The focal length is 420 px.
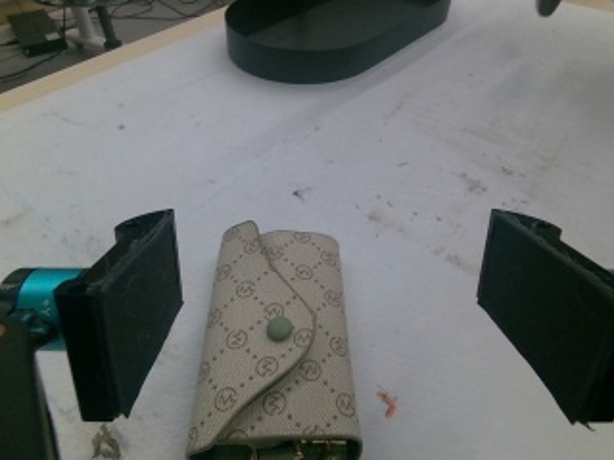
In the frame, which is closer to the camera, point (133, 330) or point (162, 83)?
point (133, 330)

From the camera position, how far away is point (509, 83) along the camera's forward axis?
38.2 cm

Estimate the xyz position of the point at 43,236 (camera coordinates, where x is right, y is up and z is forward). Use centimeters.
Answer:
(-15.4, -0.4, 23.6)

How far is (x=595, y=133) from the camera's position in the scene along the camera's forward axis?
32.8 centimetres

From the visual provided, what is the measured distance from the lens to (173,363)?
0.19m

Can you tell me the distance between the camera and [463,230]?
250 mm

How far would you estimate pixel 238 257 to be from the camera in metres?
0.20

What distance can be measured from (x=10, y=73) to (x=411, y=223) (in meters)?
1.89

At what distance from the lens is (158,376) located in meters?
0.18

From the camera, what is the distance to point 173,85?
36.3 centimetres

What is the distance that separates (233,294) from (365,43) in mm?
280

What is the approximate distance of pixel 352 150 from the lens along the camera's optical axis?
302 mm

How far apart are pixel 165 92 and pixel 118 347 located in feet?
1.06

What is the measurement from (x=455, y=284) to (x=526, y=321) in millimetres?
137

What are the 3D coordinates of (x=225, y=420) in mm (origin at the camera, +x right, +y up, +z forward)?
(-28, -66, 143)

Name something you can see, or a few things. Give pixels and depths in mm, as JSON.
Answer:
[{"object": "wallet", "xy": [275, 353], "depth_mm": 158}]

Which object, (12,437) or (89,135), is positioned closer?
(12,437)

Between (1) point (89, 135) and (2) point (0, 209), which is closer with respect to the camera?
(2) point (0, 209)
